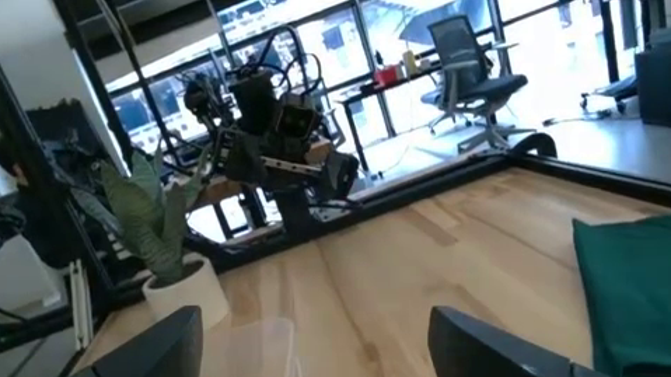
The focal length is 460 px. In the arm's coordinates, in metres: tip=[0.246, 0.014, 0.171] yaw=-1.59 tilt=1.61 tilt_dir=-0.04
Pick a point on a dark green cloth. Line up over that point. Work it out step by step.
Dark green cloth: at (656, 261)
Spot straight below the gripper: below the image
Error right in the image ≈ 0.257 m
Error up in the image ≈ 0.258 m
Image right, in the arm's axes = (cos(yaw), sin(yaw)) = (cos(-1.59), sin(-1.59)) = (-0.019, -1.000)
Image up, in the arm's axes = (-sin(yaw), cos(yaw)) = (1.000, -0.019)
Move = error right · image right + error up · image up = 0.257 · (-0.019, -1.000) + 0.258 · (1.000, -0.019) = (0.253, -0.262) m
New position = tip + move = (0.246, 0.014) + (0.253, -0.262) = (0.499, -0.248) m
Distance to move = √(0.253² + (-0.262)²) = 0.364 m
Lined up before moving (within 0.02 m)? 0.364 ≥ 0.02, so no
